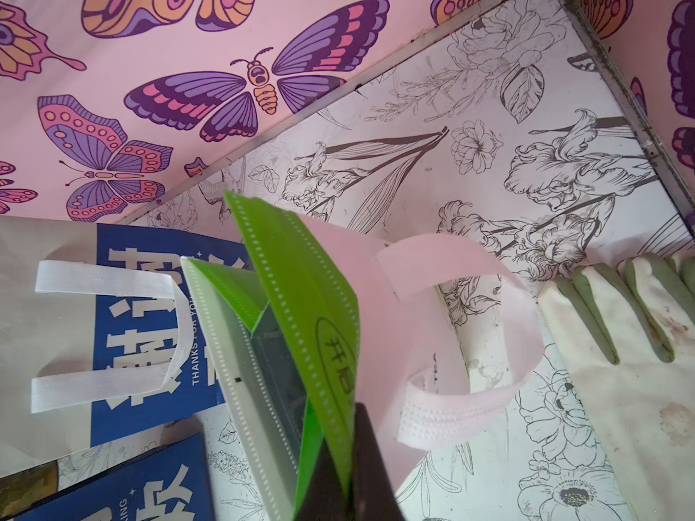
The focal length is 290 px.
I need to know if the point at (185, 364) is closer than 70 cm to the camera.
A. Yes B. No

A

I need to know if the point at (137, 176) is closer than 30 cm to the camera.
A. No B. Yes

A

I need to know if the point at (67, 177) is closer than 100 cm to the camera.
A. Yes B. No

A

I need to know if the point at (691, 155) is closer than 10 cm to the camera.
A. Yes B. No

B

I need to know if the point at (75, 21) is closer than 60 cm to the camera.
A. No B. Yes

B

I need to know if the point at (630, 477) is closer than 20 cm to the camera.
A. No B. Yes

A

